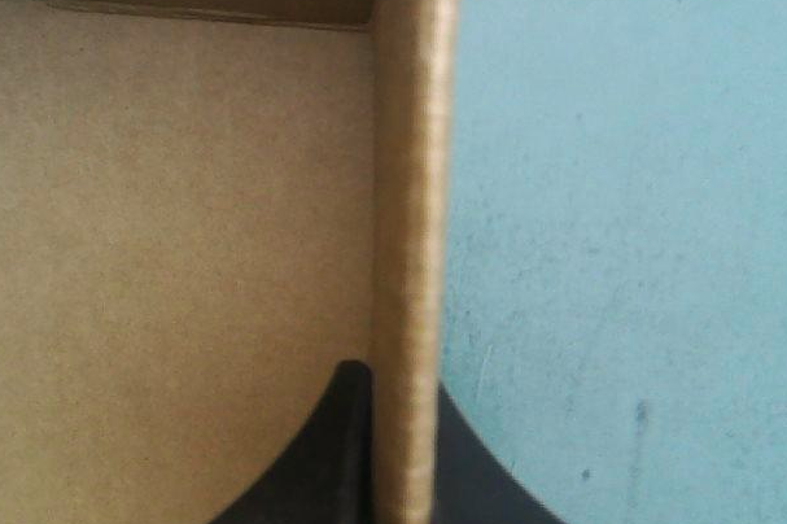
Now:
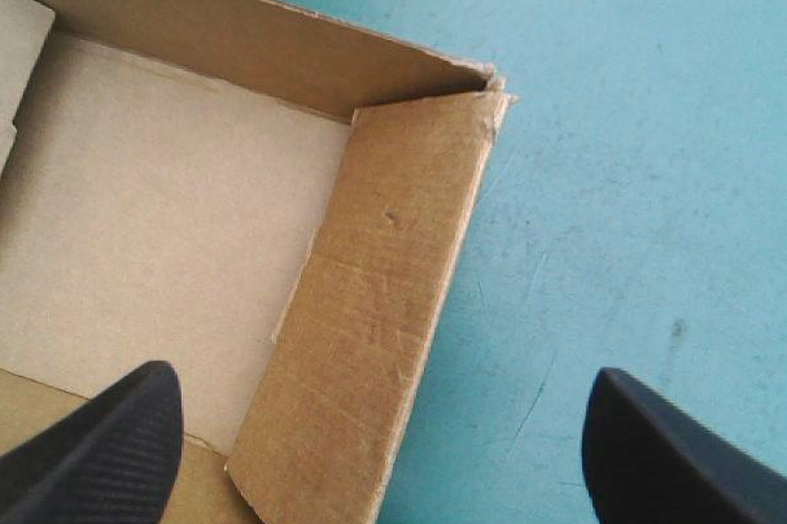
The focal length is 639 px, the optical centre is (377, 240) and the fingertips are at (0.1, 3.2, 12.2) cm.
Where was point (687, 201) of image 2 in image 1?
[631, 273]
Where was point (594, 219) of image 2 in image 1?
[537, 302]
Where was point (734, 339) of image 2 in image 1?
[702, 416]
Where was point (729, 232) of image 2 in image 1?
[679, 301]
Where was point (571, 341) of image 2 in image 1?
[530, 439]
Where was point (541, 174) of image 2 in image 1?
[475, 259]
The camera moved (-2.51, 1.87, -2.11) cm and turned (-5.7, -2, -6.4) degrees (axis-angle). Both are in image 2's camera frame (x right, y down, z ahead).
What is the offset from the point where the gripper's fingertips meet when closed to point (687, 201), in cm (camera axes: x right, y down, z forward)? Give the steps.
Match in image 1: (631, 273)
Lens distortion: small
Without the rotation = (631, 273) rotated by (5.7, 2, 6.4) degrees = (655, 239)
Disparity in y = 239 - 201 = 38 px
Pixels from centre = 239 - 240 = -1 px
Depth = (focal length · move down - pixels from centre · move ahead) / disparity = (639 · 1.87 - (-1) · (-2.11)) / 38 = (1194.93 - 2.11) / 38 = 1192.82 / 38 = 31.4 cm
Right of the camera = (x - centre x) · depth / focal length = (687 - 377) · 31.4 / 639 = 15.2 cm
Down from the camera = (y - centre y) · depth / focal length = (201 - 240) · 31.4 / 639 = -1.9 cm
Offset = (right, down, depth) - fingertips = (15.2, -1.9, 31.4) - (0.1, 3.2, 12.2) = (15.1, -5.1, 19.2) cm
Is that point where the fingertips would close? no
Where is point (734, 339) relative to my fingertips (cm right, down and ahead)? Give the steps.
Match in image 1: (702, 416)
Lens distortion: small
Without the rotation = (702, 416) rotated by (5.7, 2, 6.4) degrees = (704, 388)
Disparity in y = 388 - 339 = 49 px
Pixels from centre = 388 - 240 = 148 px
Depth = (focal length · move down - pixels from centre · move ahead) / disparity = (639 · 1.87 - 148 · (-2.11)) / 49 = (1194.93 - (-312.28)) / 49 = 1507.21 / 49 = 30.8 cm
Right of the camera ≈ 17.0 cm
Down from the camera ≈ 4.7 cm
Offset = (right, down, depth) - fingertips = (17.0, 4.7, 30.8) - (0.1, 3.2, 12.2) = (16.9, 1.5, 18.6) cm
Is that point where the fingertips would close? no
